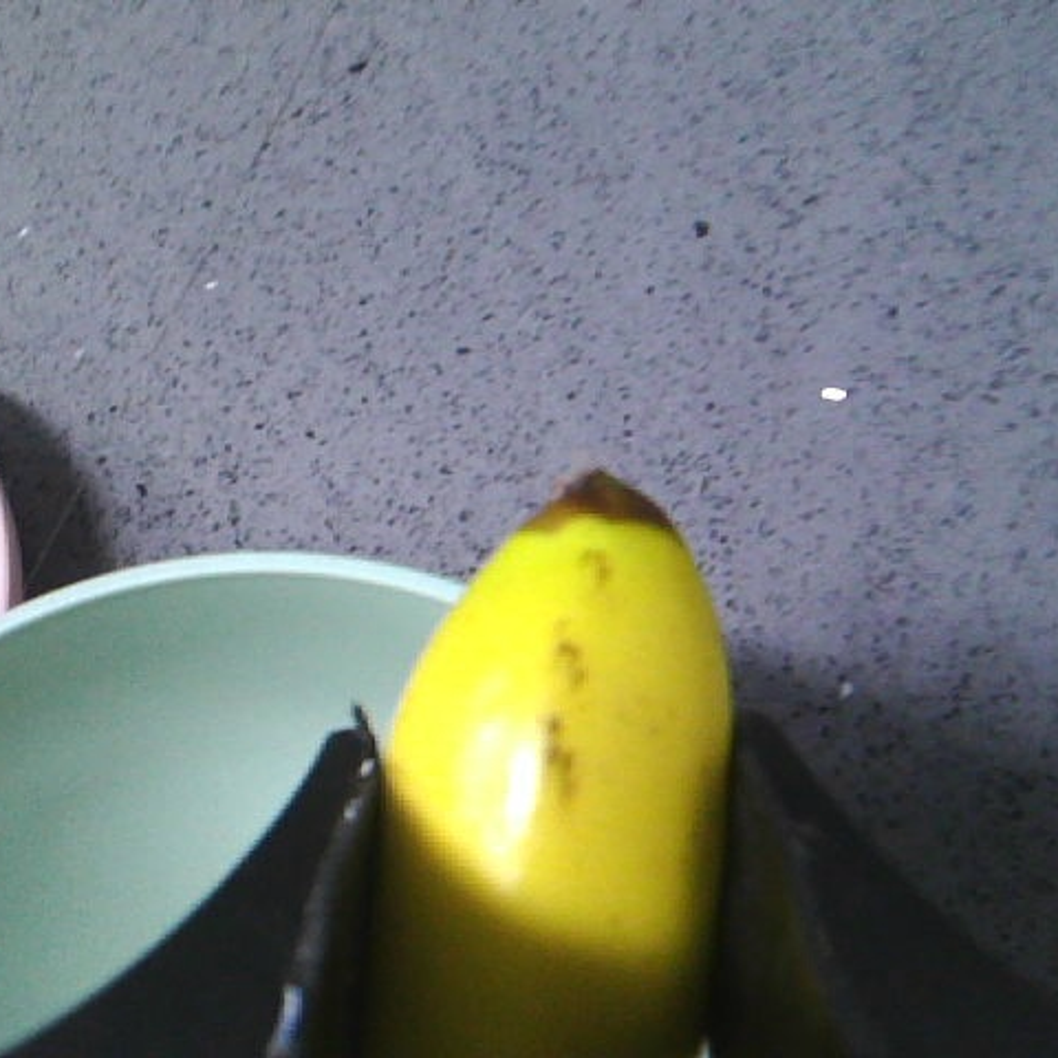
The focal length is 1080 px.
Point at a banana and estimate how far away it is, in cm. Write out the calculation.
Position in the image: (556, 754)
Endpoints: (384, 757), (727, 781)
Apparent size = √((727 - 384)² + (781 - 757)²) = 344 px
True size ≈ 3.3 cm
Depth = focal length × true size / apparent size = 1080 × 3.3 / 344 = 10.4 cm
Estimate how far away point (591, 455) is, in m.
0.264
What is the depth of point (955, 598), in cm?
23.0
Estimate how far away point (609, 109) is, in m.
0.309
